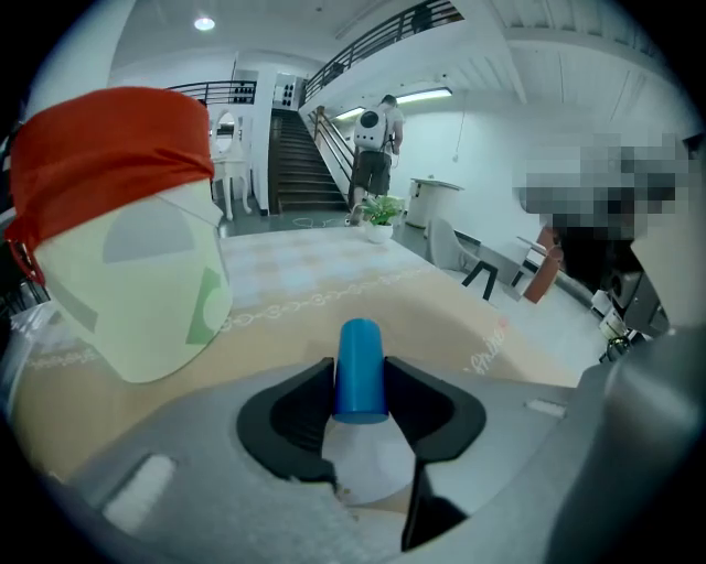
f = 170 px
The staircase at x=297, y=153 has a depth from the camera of 9.8 feet.
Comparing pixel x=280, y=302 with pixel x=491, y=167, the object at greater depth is pixel x=491, y=167.
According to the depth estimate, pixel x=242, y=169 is 5.7 feet from the camera.
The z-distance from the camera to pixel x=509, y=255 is 6.6 feet.
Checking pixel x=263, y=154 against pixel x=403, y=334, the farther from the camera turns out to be pixel x=263, y=154.
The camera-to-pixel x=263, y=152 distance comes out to 5.6 feet.
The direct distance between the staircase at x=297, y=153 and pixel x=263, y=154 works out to 5.4 feet.
